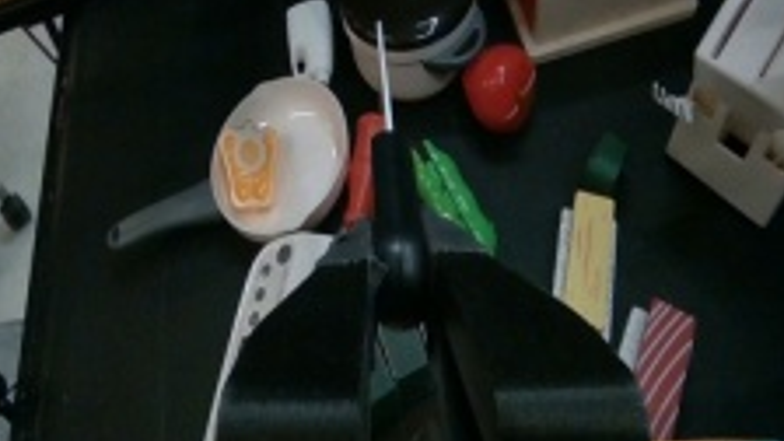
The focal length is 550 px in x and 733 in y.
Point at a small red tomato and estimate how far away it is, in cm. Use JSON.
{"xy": [495, 78], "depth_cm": 42.7}
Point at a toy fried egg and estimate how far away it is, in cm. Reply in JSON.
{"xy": [250, 169], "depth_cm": 45.8}
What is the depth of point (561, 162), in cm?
43.4
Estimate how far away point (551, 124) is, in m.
0.451
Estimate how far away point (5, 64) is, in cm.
180.4
